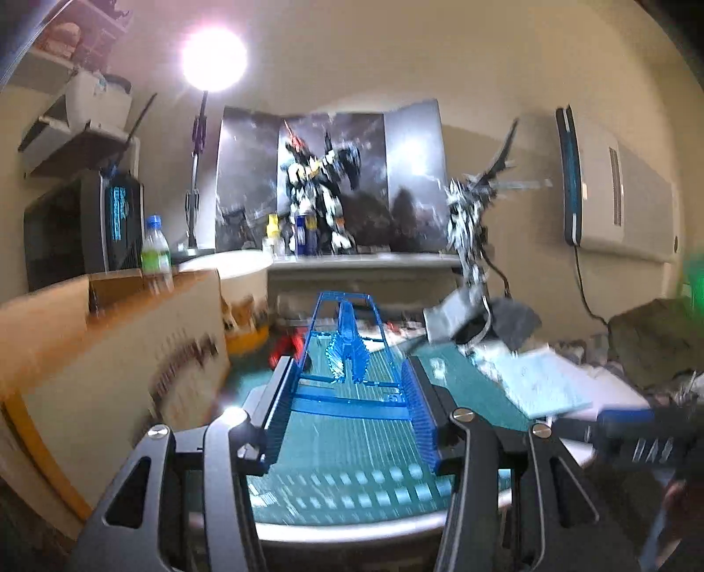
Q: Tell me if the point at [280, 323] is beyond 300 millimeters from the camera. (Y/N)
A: Y
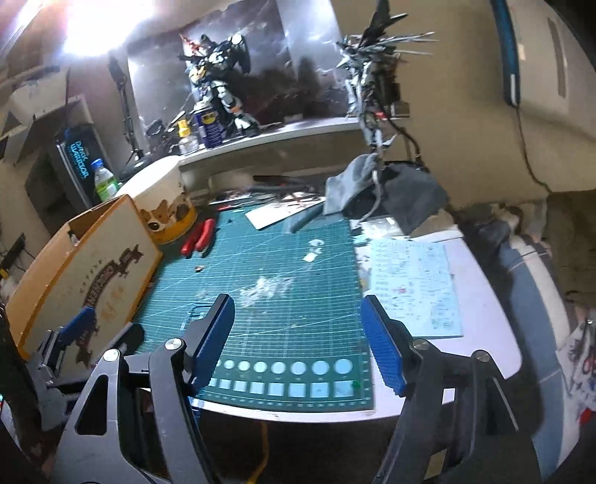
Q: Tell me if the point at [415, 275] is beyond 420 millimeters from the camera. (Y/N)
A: N
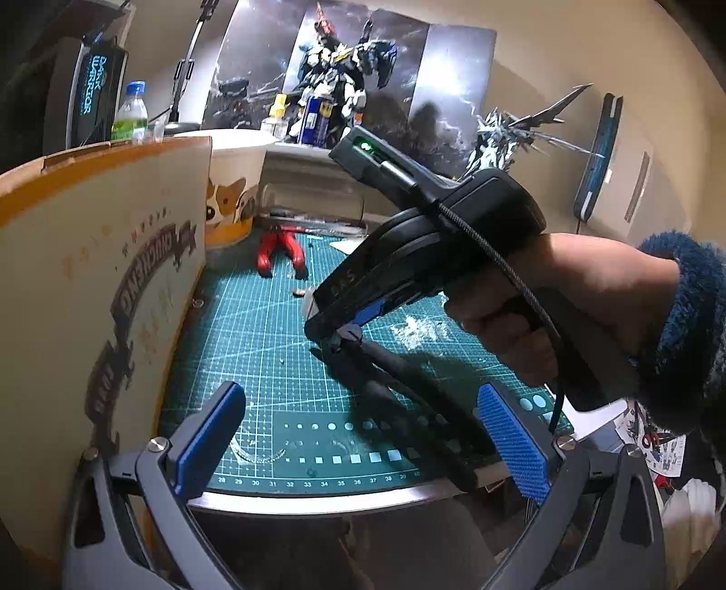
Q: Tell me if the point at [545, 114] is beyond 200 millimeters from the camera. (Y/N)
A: Y
